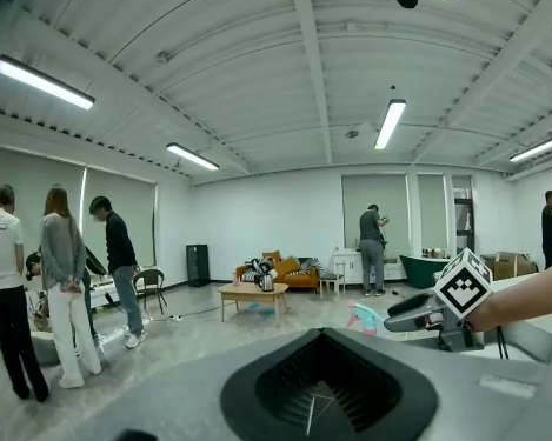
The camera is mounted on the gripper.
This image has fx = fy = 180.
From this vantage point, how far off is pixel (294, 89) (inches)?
About 78.3 in.
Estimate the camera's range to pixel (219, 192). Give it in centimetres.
Approximately 478.4 cm.
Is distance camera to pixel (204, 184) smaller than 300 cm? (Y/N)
N
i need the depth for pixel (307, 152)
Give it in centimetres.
The depth is 369.8 cm.
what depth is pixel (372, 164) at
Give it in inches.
About 143.4 in.
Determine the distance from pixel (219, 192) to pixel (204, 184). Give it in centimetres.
Roughly 59.6 cm.
